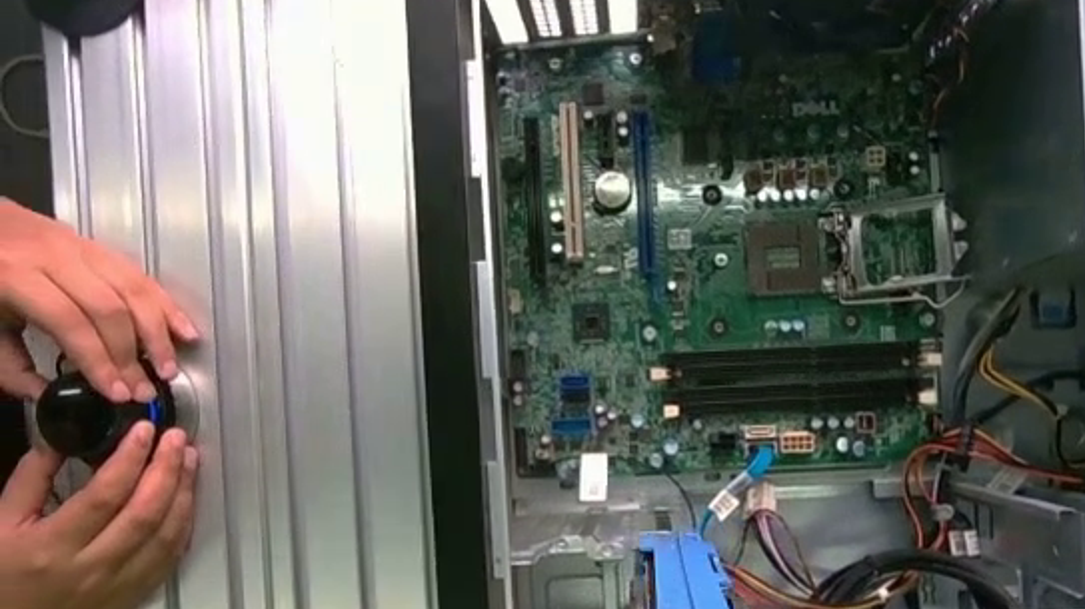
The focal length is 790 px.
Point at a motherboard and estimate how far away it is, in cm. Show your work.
Position in the image: (730, 250)
Endpoints: (723, 85), (732, 467)
Size in the image = √((732 − 723)² + (467 − 85)²) = 382 px
Actual size ≈ 21.8 cm
Depth = focal length × actual size / size in the image = 790 × 21.8 / 382 = 45.1 cm
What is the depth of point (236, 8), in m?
0.469
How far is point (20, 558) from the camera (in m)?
0.408
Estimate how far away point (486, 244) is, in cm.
30.1
